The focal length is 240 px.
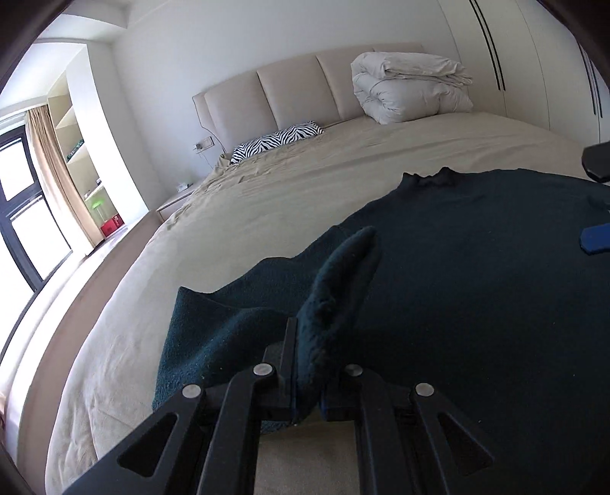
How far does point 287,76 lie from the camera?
1.276 meters

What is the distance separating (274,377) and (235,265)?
266 mm

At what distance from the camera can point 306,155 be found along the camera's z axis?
2.815 feet

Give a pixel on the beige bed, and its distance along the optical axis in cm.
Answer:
(267, 198), 52.9 cm

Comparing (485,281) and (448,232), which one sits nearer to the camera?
(485,281)

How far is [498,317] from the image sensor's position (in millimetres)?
135

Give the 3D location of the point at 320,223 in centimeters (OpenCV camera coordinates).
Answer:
(2.2, -5.9, 34.7)

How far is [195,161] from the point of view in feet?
5.644

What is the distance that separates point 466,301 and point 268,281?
0.198m

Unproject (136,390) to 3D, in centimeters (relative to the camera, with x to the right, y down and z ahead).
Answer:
(-19.1, 14.4, 18.1)

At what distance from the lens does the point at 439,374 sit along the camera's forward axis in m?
0.126

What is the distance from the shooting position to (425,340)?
15.0 centimetres

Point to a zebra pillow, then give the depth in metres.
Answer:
[278, 141], 1.299 metres

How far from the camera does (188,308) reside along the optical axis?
8.30 inches

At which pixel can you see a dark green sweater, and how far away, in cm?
(477, 289), 16.3 cm

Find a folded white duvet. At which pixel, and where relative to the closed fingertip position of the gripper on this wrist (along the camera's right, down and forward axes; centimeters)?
(412, 91), offset (54.1, -90.4, 72.6)

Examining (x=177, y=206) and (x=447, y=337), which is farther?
(x=177, y=206)

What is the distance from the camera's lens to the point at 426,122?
0.832 meters

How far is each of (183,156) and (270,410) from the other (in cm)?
217.0

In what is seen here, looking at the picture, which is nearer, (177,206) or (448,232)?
(448,232)

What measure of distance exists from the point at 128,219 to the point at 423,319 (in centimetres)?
222.8
